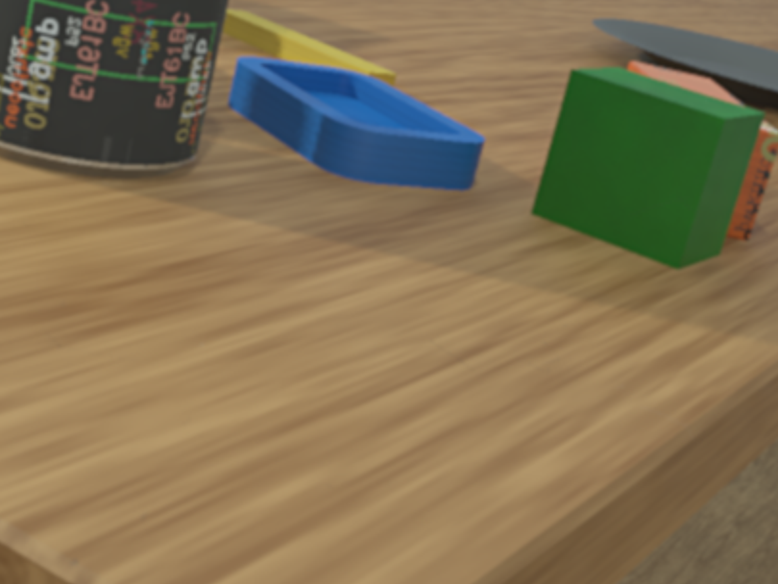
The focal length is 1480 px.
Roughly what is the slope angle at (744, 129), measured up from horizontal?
About 90 deg
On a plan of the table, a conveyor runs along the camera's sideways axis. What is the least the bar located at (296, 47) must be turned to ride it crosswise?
About 48 deg
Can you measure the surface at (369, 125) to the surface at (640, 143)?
About 8.1 cm
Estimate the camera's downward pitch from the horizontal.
About 18 deg
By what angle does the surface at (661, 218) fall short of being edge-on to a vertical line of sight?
About 0 deg
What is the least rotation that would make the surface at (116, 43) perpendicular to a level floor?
About 0 deg
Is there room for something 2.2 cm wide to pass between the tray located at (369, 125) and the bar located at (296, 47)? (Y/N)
Y
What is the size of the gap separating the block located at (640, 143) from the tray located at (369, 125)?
About 2.3 cm
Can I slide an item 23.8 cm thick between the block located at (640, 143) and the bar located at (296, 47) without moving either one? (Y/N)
N
